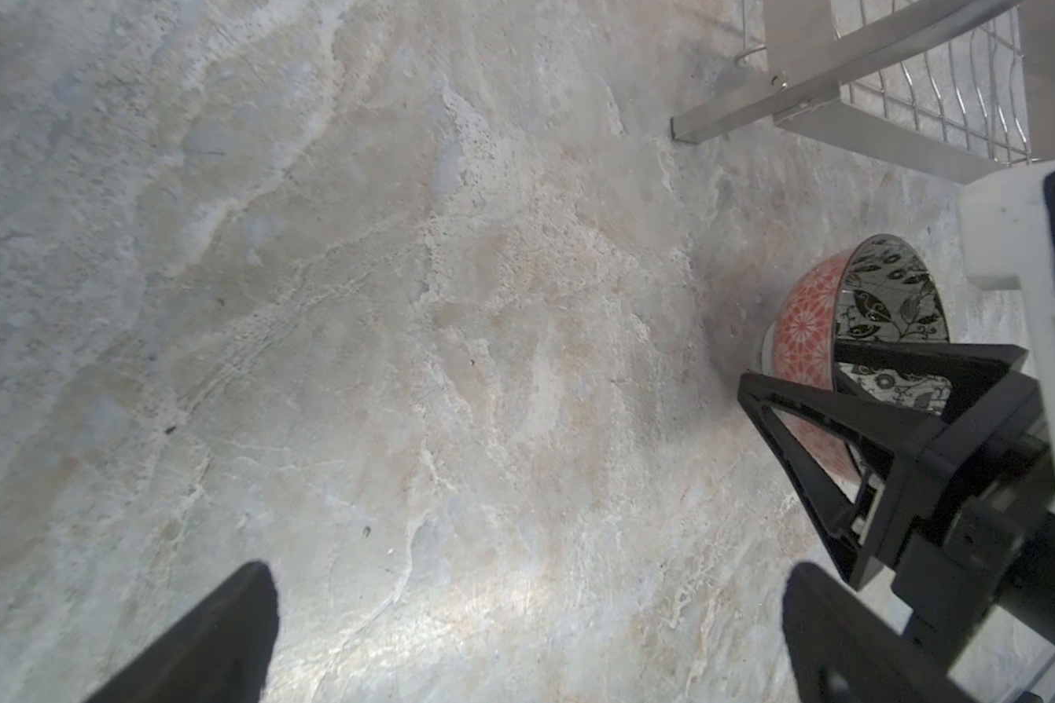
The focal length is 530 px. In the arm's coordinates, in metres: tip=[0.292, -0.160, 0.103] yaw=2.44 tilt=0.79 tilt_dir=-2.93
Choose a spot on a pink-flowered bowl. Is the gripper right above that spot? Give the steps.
Pink-flowered bowl: at (865, 296)
Where the gripper would land: (380, 486)
Error right in the image ≈ 0.259 m
Error up in the image ≈ 0.071 m
Image right, in the arm's axes = (cos(yaw), sin(yaw)) = (cos(2.44), sin(2.44)) = (-0.764, 0.645)
Image up, in the arm's axes = (-sin(yaw), cos(yaw)) = (-0.645, -0.764)
Move = error right * image right + error up * image up = 0.259 * (-0.764, 0.645) + 0.071 * (-0.645, -0.764) = (-0.244, 0.113) m
Goal = tip + move = (0.292, -0.160) + (-0.244, 0.113) = (0.048, -0.047) m
Length of the move = sqrt((-0.244)^2 + 0.113^2) = 0.269 m
Lined up (within 0.02 m)? 0.269 >= 0.02, so no
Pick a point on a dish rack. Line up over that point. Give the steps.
Dish rack: at (928, 27)
Where the gripper would land: (380, 486)
Error right in the image ≈ 0.141 m
Error up in the image ≈ 0.139 m
Image right, in the arm's axes = (cos(yaw), sin(yaw)) = (cos(2.44), sin(2.44)) = (-0.764, 0.645)
Image up, in the arm's axes = (-sin(yaw), cos(yaw)) = (-0.645, -0.764)
Move = error right * image right + error up * image up = 0.141 * (-0.764, 0.645) + 0.139 * (-0.645, -0.764) = (-0.197, -0.015) m
Goal = tip + move = (0.292, -0.160) + (-0.197, -0.015) = (0.095, -0.175) m
Length of the move = sqrt((-0.197)^2 + (-0.015)^2) = 0.198 m
Lined up before the move (within 0.02 m)? 0.198 >= 0.02, so no
